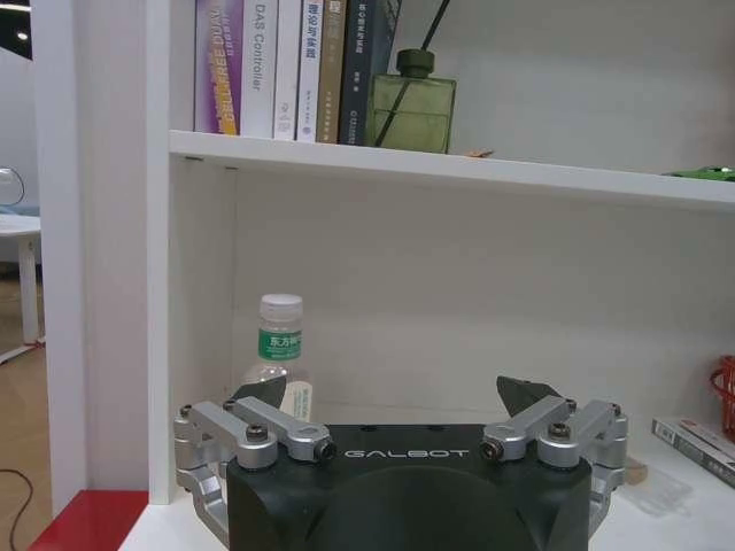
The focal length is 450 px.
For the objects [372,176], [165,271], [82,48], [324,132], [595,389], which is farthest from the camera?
[595,389]

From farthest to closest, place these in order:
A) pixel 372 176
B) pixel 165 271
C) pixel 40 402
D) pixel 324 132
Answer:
pixel 40 402 → pixel 372 176 → pixel 324 132 → pixel 165 271

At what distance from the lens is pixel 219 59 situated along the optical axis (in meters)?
0.416

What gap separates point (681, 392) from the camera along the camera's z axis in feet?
2.289

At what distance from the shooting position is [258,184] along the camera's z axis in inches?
24.03

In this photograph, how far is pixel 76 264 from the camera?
621 mm

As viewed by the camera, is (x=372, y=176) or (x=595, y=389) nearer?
(x=372, y=176)

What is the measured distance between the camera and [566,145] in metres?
0.623

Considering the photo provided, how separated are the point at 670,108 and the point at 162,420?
0.739 meters

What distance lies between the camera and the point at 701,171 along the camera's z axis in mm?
487

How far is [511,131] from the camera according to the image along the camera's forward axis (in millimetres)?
617

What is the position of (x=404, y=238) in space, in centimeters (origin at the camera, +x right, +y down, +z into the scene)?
(5.0, -6.1, 63.4)

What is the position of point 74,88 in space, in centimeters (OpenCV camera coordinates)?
(-38.1, -25.0, 58.1)

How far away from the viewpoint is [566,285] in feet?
2.156

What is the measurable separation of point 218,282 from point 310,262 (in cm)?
13.1

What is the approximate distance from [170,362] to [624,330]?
0.622 metres

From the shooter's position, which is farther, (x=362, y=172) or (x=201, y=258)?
(x=201, y=258)

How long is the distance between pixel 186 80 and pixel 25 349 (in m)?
2.938

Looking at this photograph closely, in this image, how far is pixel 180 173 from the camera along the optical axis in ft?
1.329

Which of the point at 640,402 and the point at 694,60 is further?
the point at 640,402

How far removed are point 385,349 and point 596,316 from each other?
317 millimetres

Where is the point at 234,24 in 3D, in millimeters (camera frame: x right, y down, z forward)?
(-122, -235, 411)

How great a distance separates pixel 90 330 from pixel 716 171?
0.810m
